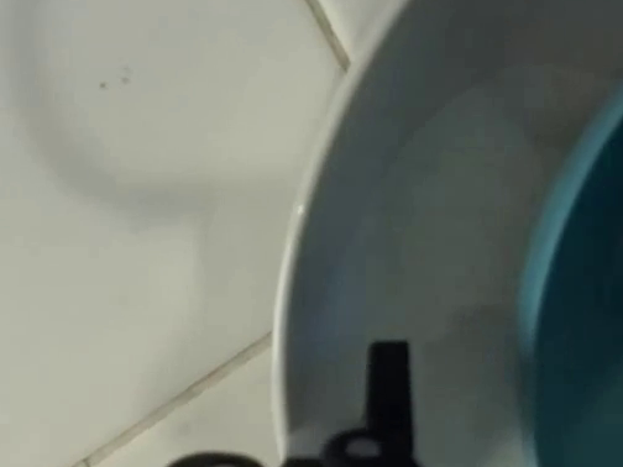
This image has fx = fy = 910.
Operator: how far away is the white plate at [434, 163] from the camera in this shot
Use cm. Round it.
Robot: 19 cm
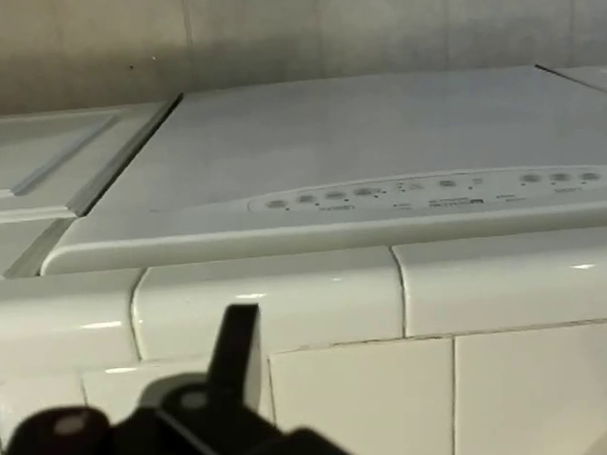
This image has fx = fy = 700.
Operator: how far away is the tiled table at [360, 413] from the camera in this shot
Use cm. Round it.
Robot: 43 cm
